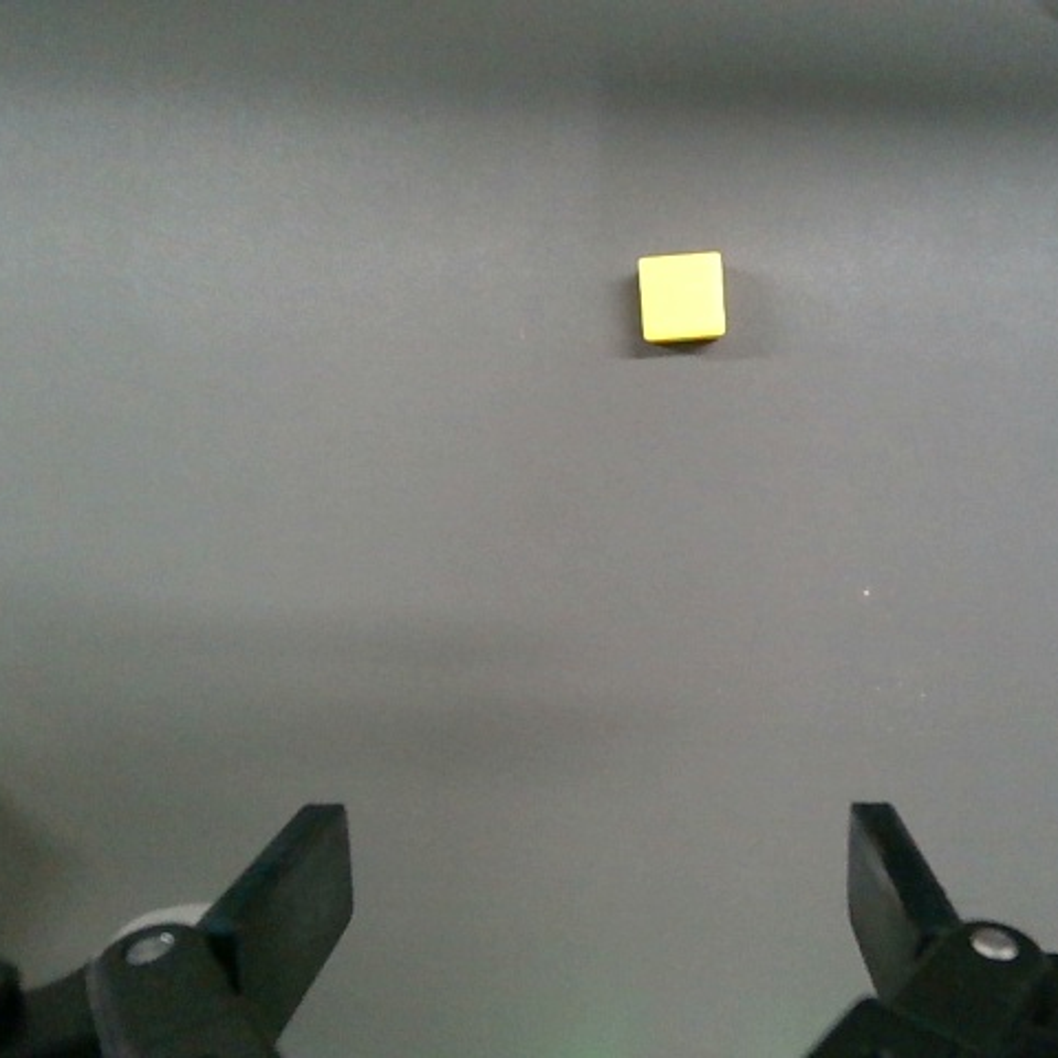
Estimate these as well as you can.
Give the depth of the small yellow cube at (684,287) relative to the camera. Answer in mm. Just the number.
519
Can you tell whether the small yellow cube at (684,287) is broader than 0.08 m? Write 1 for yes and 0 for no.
0
